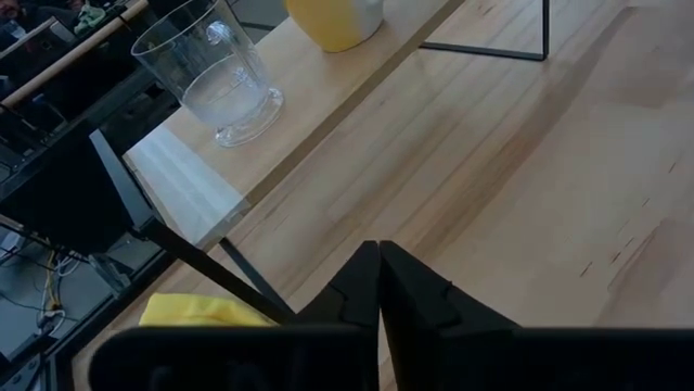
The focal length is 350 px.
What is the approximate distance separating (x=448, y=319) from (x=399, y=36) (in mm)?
260

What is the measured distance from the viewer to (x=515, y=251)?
0.950 ft

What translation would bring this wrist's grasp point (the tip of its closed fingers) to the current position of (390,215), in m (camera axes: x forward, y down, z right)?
(0.255, -0.003, 0.032)

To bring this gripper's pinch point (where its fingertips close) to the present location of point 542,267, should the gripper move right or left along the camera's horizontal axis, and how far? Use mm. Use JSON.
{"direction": "right", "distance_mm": 141}

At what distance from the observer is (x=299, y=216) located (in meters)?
0.419

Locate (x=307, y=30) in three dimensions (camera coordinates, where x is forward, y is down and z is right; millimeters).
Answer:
(288, -139, -35)

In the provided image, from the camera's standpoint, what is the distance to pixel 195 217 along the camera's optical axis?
233mm

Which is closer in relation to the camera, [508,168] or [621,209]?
[621,209]

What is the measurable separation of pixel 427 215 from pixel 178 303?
11.01 inches

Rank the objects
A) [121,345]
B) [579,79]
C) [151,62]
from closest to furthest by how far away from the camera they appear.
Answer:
[121,345]
[151,62]
[579,79]

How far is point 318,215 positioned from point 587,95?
31.2 centimetres

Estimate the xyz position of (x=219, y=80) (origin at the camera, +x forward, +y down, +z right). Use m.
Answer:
(0.241, -0.082, -0.090)

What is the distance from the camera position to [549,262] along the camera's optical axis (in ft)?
0.899

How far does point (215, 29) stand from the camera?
0.229 metres

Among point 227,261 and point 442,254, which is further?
point 227,261

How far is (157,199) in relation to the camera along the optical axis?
0.267 m

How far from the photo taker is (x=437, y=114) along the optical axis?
43.0 centimetres

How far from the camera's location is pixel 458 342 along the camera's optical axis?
0.049m

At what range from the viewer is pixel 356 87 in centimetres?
25.4

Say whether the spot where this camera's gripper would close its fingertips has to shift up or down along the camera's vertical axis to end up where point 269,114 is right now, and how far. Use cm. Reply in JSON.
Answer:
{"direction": "up", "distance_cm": 8.6}

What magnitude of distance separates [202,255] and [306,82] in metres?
0.159

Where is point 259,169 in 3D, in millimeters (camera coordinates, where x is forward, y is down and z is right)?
(239, -20, -61)

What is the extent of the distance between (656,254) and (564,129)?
14.4cm

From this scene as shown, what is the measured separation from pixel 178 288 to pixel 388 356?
28.2cm

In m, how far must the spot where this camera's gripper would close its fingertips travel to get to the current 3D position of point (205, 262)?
0.157

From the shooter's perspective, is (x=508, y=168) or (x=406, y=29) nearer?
(x=406, y=29)

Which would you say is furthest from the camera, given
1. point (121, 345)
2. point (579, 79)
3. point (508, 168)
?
point (579, 79)
